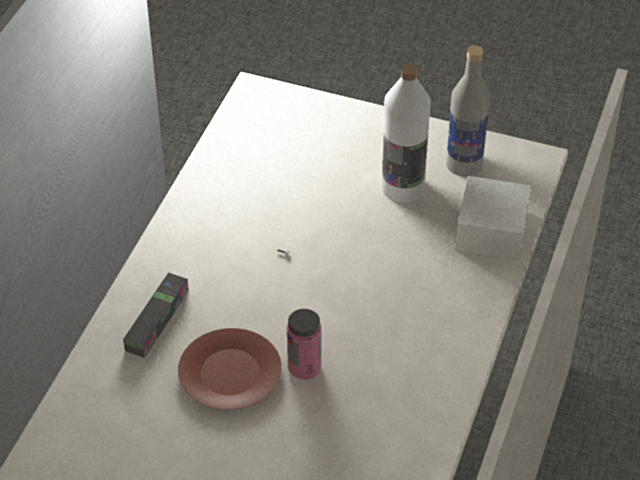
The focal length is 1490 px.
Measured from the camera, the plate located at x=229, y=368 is 2.70m away.
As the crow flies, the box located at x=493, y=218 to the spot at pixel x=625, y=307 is 0.99m.
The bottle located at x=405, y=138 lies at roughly 2.87m from the camera.
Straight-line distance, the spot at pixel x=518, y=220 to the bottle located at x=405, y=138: 0.27m.
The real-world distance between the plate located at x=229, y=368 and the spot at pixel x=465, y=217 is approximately 0.55m.
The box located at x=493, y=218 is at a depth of 2.86m.
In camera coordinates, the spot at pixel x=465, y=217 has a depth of 2.86m.
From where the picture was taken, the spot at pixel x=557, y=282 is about 2.56m away.
